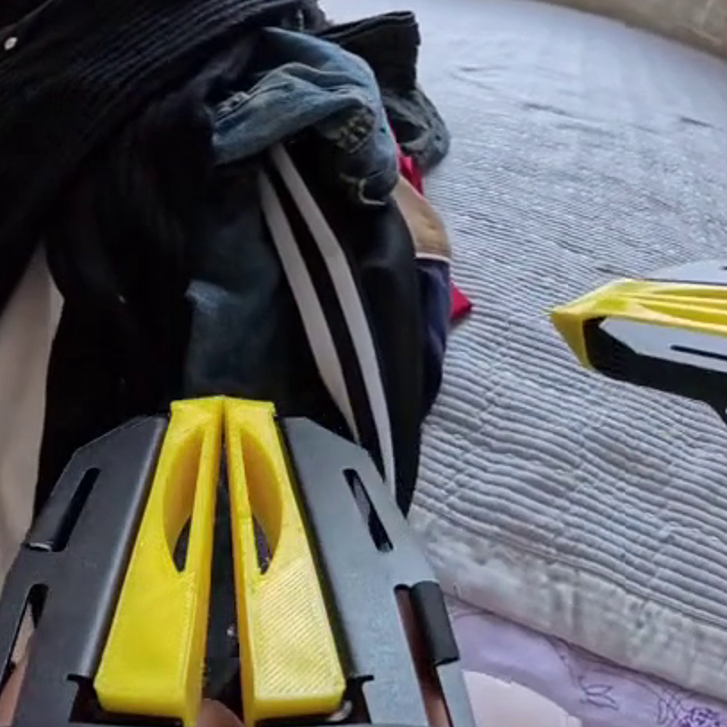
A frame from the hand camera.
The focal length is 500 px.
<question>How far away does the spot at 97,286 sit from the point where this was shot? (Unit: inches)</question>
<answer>7.5 inches</answer>
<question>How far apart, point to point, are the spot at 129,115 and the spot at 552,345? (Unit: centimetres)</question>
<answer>33.7 centimetres</answer>
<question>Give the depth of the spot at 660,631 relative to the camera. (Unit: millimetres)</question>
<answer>263 millimetres</answer>
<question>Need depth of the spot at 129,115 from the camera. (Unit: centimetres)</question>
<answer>20.5 centimetres</answer>
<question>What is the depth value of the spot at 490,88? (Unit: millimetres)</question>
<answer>820 millimetres</answer>
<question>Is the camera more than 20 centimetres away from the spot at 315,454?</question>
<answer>no</answer>
